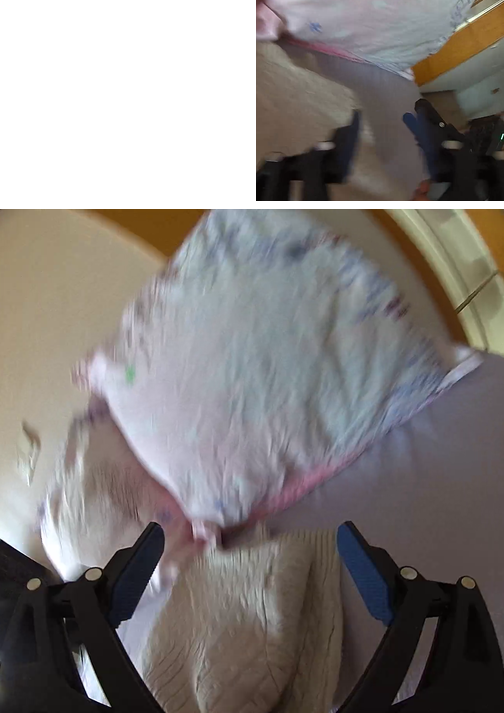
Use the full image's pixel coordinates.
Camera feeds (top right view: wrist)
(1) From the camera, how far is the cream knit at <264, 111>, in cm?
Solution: 16.7 cm.
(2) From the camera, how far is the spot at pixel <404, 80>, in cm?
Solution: 50.0 cm.
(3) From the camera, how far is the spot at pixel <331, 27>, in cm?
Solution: 19.9 cm.
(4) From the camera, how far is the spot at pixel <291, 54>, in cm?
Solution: 22.0 cm.
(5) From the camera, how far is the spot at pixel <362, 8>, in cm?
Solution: 18.8 cm.
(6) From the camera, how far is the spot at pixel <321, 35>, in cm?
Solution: 20.5 cm.
